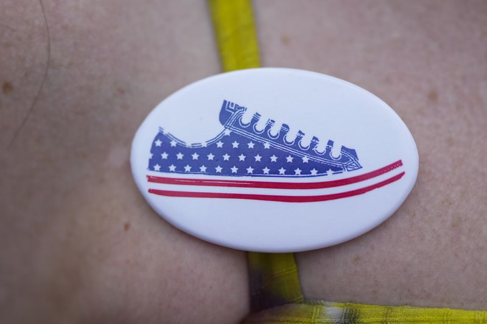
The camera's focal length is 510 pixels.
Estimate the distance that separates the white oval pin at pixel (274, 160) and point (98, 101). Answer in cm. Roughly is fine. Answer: 5cm.
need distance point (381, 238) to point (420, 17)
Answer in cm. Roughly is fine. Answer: 6cm.
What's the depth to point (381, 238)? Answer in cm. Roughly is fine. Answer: 12cm.
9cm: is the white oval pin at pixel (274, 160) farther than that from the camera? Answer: Yep.
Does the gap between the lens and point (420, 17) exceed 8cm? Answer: Yep.
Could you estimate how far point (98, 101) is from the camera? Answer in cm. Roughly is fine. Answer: 13cm.
